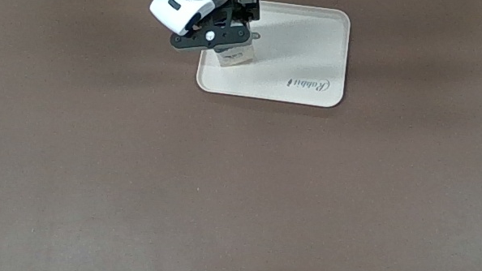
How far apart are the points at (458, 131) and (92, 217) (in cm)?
73.9
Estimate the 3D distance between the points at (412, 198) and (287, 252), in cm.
26.1
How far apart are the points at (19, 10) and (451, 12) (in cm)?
95.4
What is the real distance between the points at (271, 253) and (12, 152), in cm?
55.7
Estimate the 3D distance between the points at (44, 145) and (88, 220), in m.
0.181
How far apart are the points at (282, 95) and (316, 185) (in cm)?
19.3
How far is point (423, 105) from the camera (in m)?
1.090
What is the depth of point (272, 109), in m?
1.098
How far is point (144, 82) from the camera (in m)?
1.125
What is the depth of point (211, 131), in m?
1.085
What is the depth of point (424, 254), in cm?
99.4
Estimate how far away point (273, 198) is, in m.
1.034
